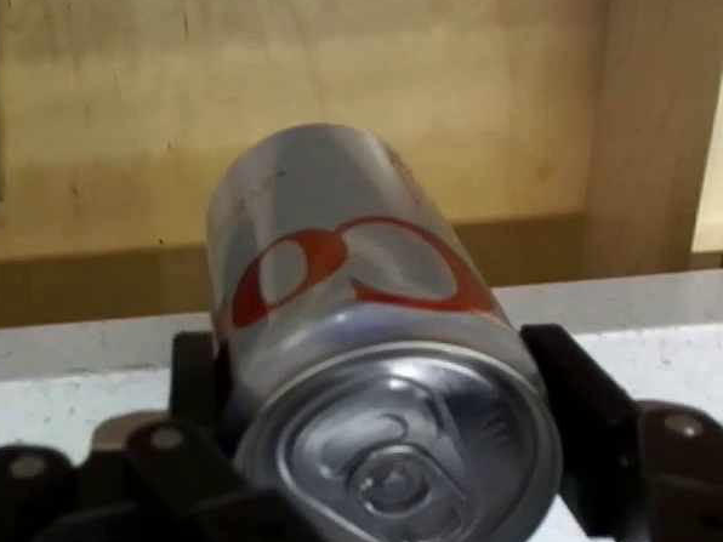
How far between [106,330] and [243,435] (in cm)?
16.6

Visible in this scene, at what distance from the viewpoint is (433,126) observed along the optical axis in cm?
41.8

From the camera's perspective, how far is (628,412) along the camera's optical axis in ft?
0.465

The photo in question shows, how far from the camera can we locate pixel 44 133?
1.264ft

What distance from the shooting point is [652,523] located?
10.4 centimetres

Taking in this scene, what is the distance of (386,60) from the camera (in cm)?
40.2

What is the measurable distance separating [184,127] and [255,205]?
0.219 meters

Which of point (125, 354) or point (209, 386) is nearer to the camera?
point (209, 386)

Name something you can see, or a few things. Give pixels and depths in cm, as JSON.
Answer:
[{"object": "silver can", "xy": [381, 342], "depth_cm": 14.3}]

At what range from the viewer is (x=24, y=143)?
1.263ft

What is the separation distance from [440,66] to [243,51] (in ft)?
0.289

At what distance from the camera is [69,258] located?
0.408 m

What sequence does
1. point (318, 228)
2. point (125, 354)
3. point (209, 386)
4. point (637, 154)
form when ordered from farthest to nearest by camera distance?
1. point (637, 154)
2. point (125, 354)
3. point (318, 228)
4. point (209, 386)

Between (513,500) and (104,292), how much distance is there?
11.89 inches

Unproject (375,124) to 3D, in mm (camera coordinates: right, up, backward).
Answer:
(5, 67, -413)

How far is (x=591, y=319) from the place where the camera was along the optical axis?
30.5 centimetres

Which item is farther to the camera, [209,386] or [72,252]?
[72,252]

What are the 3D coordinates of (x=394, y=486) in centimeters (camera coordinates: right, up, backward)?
(0.5, -3.6, -14.9)
